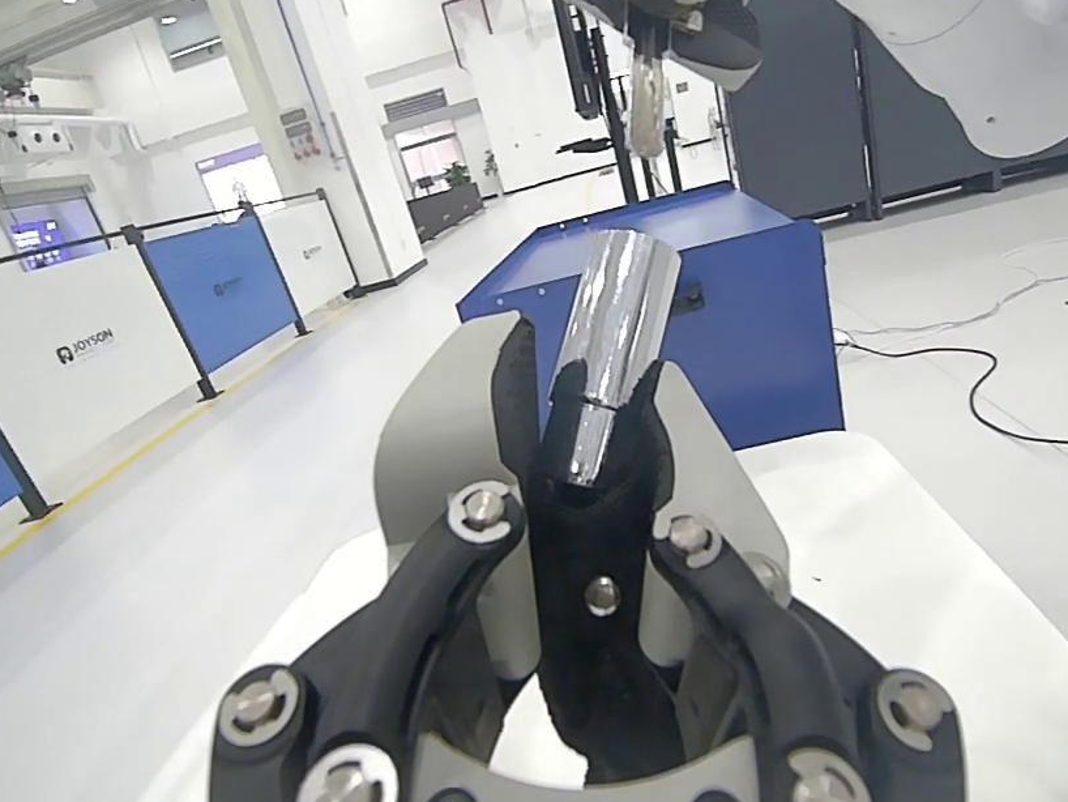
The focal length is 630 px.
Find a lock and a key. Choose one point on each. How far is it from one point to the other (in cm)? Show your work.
Lock: pixel (603, 359), depth ≈ 12.4 cm
Key: pixel (649, 93), depth ≈ 13.2 cm
Offset across the image ≈ 5.8 cm
Depth offset = 13.2 − 12.4 = 0.8 cm
Distance = √(offset across the image² + depth offset²) = √(5.8² + 0.8²) = 5.9 cm
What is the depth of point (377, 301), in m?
6.064
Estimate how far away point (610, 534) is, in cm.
10.8
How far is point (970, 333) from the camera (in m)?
2.217
